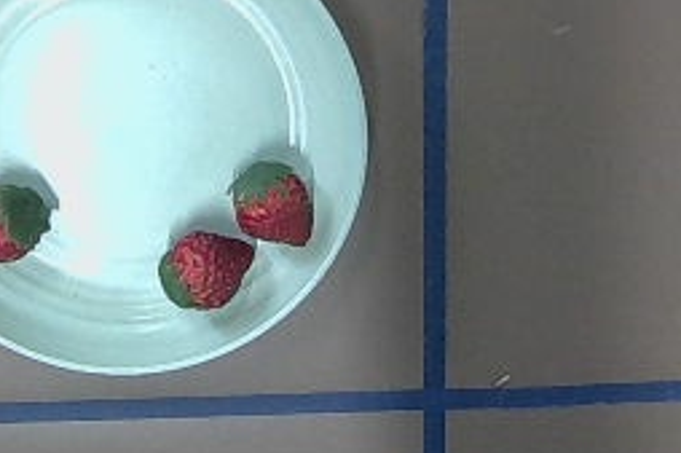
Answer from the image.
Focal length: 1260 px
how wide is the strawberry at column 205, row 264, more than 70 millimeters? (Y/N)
N
